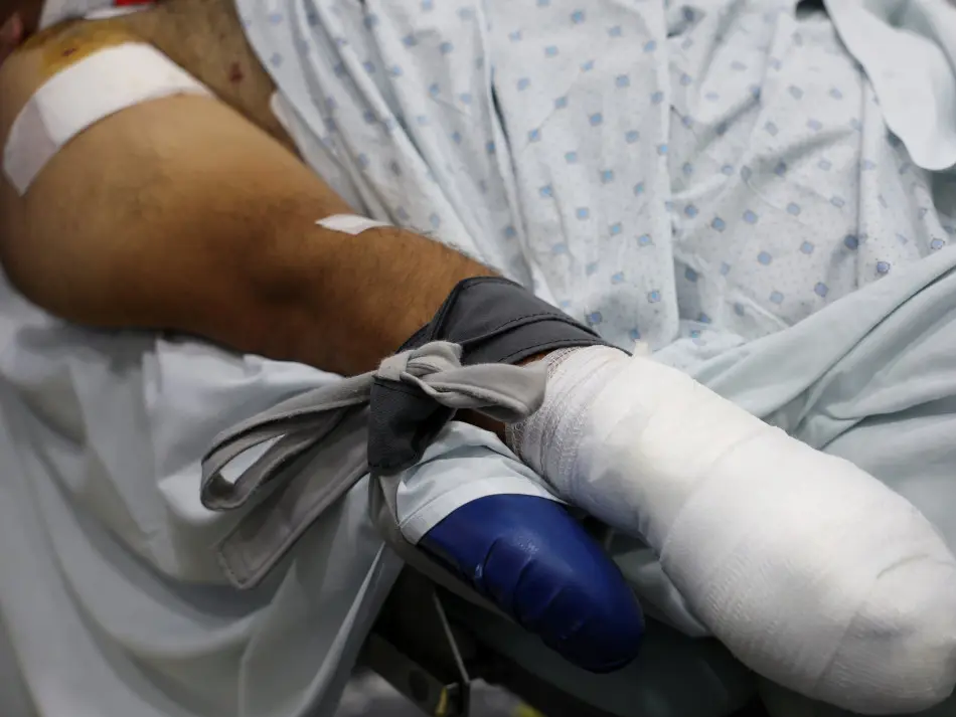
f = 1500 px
Prompt: Quick one: depth of the dark gray padded cuff at (480,341)?
Response: about 29.5 inches

Prompt: Taking depth into account, what's the distance between the metal clamp at (420,651) and the gray fabric strap at (339,458)?
Response: about 6.0 inches

Prompt: Which has the larger depth value, the gray fabric strap at (339,458) or the layered bandage wrap at (759,533)?
Response: the gray fabric strap

